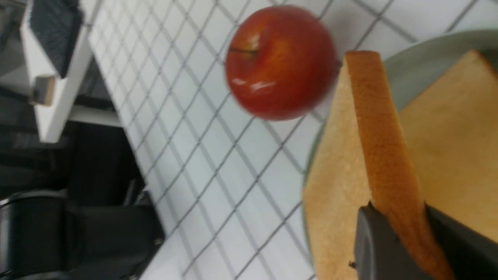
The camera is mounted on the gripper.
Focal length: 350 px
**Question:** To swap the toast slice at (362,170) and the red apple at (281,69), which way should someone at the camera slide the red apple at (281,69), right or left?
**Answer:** right

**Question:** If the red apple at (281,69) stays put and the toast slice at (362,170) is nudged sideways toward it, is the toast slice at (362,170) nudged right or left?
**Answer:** left

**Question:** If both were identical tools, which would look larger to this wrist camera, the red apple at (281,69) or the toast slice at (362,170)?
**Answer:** the toast slice

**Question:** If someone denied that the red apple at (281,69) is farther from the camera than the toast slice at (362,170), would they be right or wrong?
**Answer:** wrong

